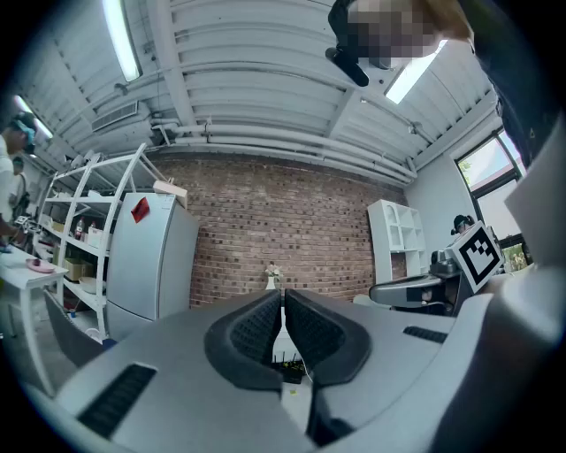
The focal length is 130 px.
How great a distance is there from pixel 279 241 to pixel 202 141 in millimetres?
1627

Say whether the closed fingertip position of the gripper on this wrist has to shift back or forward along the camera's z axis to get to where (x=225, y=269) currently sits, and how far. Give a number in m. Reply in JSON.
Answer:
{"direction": "forward", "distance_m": 1.189}

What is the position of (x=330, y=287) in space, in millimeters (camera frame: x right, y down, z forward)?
(552, 760, 1463)

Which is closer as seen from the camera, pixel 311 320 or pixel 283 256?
pixel 311 320

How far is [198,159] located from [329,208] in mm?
1984

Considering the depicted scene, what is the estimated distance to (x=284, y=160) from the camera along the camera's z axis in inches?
74.05

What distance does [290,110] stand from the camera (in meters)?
1.489

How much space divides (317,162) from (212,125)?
1577mm

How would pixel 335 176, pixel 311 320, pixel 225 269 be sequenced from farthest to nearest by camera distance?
pixel 335 176 → pixel 225 269 → pixel 311 320

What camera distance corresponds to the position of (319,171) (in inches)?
77.12

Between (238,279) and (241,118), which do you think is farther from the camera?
(241,118)

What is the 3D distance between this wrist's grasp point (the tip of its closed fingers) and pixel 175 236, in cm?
113.0

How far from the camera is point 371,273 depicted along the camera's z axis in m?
1.630

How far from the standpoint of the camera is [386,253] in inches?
56.99

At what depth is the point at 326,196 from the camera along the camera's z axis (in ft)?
6.011

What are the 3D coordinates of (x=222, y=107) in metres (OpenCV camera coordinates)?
(-0.831, -1.580, 1.358)

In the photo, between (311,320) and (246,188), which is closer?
(311,320)

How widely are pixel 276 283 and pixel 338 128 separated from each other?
7.123ft

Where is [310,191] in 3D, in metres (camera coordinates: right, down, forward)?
(0.371, -0.461, 1.805)

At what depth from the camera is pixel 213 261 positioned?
51.01 inches

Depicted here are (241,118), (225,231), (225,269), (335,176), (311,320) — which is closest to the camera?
(311,320)

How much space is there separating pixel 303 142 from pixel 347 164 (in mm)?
788

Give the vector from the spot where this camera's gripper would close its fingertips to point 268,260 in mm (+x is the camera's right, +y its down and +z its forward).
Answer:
(-180, 340, 1311)

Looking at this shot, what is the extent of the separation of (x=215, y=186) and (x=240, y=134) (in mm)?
757

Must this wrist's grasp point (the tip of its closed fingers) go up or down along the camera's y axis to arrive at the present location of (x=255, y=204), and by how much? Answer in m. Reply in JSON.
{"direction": "up", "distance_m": 0.293}

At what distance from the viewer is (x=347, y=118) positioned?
1.397m

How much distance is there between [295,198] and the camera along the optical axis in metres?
1.718
